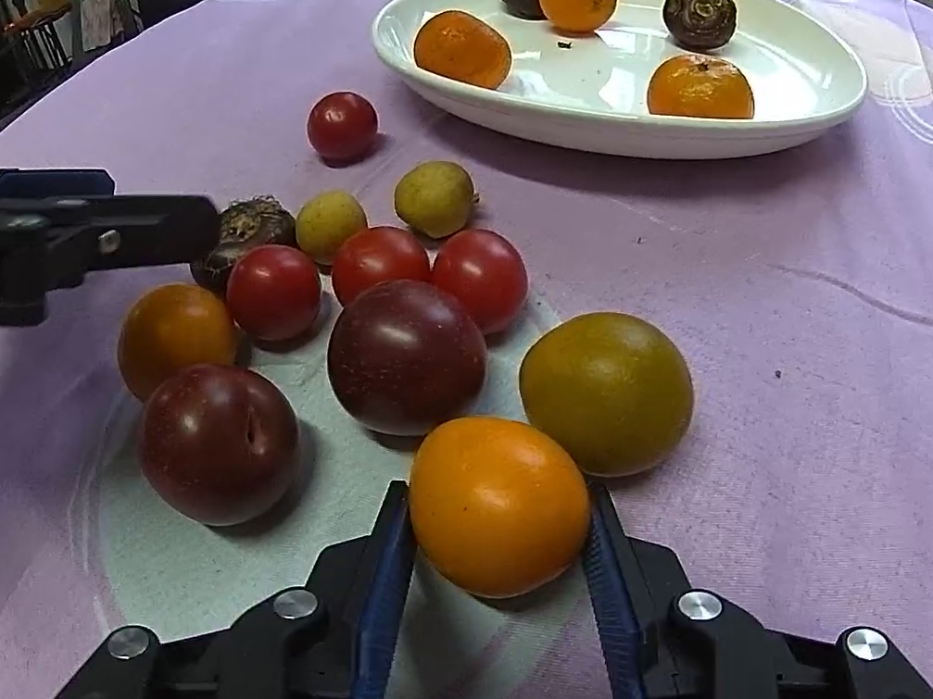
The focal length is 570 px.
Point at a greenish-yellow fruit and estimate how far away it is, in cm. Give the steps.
Location: (607, 391)
Edge pixels: (547, 332), (674, 448)
Span in the image = √((674 − 547)² + (448 − 332)²) = 172 px
Actual span ≈ 3.9 cm
Distance = focal length × actual span ÷ span in the image = 570 × 3.9 ÷ 172 = 12.9 cm
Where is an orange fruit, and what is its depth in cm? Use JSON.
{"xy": [498, 506], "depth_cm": 9.8}
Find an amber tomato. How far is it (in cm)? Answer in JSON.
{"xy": [175, 338], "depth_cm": 13.8}
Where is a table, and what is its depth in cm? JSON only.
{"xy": [913, 371], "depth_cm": 14.9}
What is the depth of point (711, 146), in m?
0.183
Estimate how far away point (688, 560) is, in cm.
12.3
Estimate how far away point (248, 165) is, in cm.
23.6
